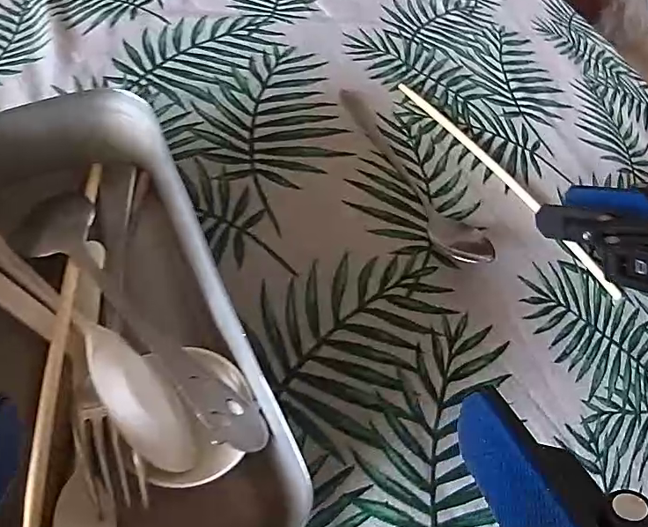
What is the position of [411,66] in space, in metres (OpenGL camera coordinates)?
(0.065, 0.137, -0.363)

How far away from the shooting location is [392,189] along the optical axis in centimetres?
29.9

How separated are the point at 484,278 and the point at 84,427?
20.6cm

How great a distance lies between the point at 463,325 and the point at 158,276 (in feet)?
0.488

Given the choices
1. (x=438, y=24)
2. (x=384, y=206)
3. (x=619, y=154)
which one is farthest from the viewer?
(x=438, y=24)

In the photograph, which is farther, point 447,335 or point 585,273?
point 585,273

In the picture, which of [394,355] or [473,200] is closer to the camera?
[394,355]

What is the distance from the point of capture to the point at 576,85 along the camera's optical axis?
403 millimetres

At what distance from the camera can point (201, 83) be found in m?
0.312

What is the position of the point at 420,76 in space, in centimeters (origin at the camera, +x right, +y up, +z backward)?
(7.0, 12.9, -35.9)

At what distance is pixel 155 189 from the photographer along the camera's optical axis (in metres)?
0.258

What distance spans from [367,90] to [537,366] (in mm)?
199

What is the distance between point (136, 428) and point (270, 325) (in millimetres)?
83

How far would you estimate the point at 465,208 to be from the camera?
30.2cm

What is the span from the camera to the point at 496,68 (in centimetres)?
38.7

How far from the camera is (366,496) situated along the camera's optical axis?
210 millimetres

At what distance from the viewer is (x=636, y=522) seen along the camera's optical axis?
7.2cm

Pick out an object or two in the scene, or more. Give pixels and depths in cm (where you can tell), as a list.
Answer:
- slotted steel spoon (218, 411): 18.6 cm
- pale wooden chopstick (60, 349): 18.4 cm
- leaf-printed tablecloth (69, 14): 33.0 cm
- white spoon (130, 393): 18.0 cm
- shiny steel spoon (460, 242): 28.8 cm
- metal tray (202, 263)
